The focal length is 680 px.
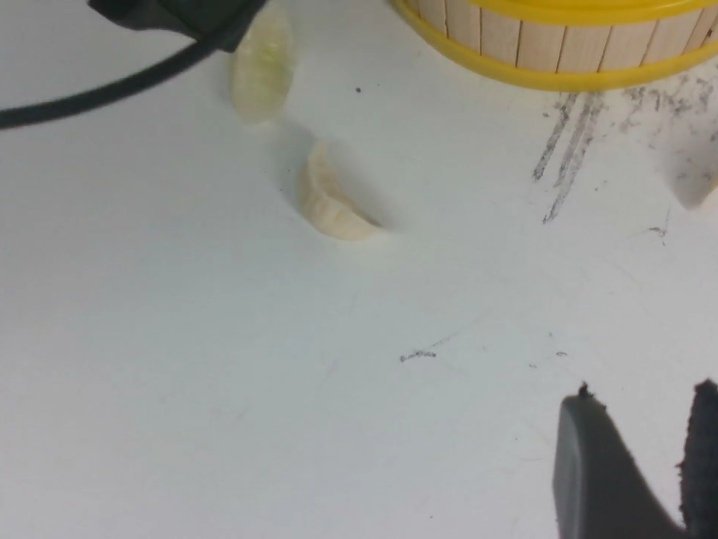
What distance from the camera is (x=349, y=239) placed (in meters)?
0.326

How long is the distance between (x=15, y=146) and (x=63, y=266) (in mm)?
78

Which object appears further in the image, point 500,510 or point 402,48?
point 402,48

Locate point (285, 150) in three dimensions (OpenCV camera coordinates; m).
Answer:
(-0.037, -0.060, 0.346)

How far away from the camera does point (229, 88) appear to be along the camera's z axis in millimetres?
360

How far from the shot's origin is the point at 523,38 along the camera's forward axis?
298mm

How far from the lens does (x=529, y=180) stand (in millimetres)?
321

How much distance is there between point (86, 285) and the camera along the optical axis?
0.345 metres

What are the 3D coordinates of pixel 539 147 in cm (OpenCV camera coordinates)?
(8.6, -5.8, 32.4)

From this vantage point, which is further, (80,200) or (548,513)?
(80,200)

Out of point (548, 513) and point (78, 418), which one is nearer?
point (548, 513)

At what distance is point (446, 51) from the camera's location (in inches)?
13.31

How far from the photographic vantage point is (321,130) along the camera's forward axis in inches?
13.59

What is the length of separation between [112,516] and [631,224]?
27.1 cm

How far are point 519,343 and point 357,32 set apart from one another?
7.11 inches

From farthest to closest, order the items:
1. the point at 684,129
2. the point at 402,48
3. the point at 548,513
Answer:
the point at 402,48 → the point at 684,129 → the point at 548,513

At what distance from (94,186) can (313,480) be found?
0.620 feet

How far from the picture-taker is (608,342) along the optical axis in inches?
11.63

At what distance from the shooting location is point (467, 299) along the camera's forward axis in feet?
1.020

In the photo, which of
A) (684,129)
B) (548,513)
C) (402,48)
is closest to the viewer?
(548,513)

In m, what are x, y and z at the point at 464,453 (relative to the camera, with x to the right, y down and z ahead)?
(0.046, 0.080, 0.293)

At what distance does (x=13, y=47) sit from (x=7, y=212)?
0.100 meters

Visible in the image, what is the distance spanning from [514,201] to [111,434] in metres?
0.219
